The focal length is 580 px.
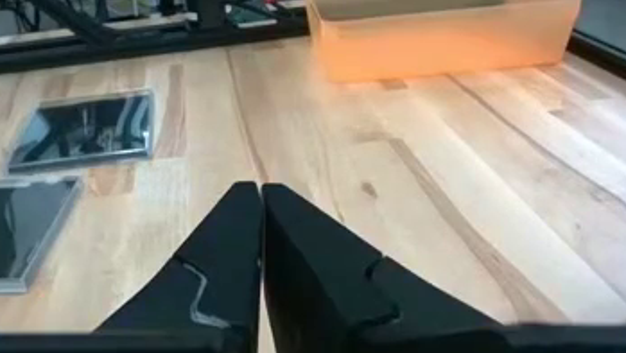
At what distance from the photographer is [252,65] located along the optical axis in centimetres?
66.7

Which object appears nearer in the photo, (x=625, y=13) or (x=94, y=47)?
(x=94, y=47)

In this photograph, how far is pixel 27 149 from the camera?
1.630ft

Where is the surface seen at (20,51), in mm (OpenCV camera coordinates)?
(-391, -166, 719)

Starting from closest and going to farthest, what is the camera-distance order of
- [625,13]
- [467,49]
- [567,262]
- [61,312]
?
[61,312] → [567,262] → [467,49] → [625,13]

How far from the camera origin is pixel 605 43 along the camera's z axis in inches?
24.25

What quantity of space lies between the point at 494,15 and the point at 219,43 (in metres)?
0.327

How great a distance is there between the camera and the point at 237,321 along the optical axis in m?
0.061

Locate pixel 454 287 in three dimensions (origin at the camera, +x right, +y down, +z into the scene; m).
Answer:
(0.075, 0.060, 0.345)

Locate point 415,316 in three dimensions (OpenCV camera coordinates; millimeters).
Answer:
(10, 14, 65)

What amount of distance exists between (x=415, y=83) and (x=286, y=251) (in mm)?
532

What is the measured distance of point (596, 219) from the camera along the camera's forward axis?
398 millimetres

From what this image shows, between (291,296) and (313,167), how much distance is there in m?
0.379

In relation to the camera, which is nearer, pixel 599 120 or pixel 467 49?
pixel 599 120

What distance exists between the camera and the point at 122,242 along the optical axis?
1.250 feet

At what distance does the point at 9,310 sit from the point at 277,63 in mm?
418

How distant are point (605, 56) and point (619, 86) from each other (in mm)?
51

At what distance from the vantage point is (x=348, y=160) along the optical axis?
0.469 metres

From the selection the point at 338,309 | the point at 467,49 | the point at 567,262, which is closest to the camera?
the point at 338,309

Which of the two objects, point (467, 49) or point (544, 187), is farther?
point (467, 49)

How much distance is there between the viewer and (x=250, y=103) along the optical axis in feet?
1.883

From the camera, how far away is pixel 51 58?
27.15 inches

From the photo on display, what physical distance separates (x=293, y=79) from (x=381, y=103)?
108mm
